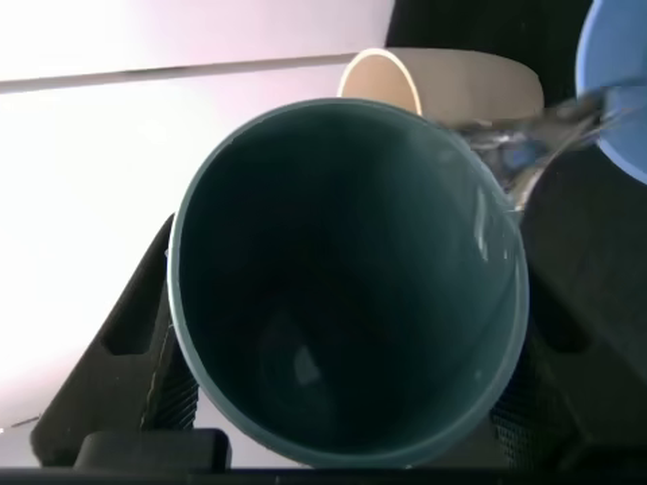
Between the point at (152, 175) and the point at (448, 104), the nearer to the camera turns out to be the point at (448, 104).
Seen from the camera, of the point at (157, 454) and the point at (72, 35) the further one is the point at (72, 35).
The image puts the point at (27, 363) at a depth of forty-five centimetres.
In this image, the depth of the point at (31, 220) is roughly thirty-six centimetres.
The estimated depth of the point at (519, 399) from the camera is nine centimetres.
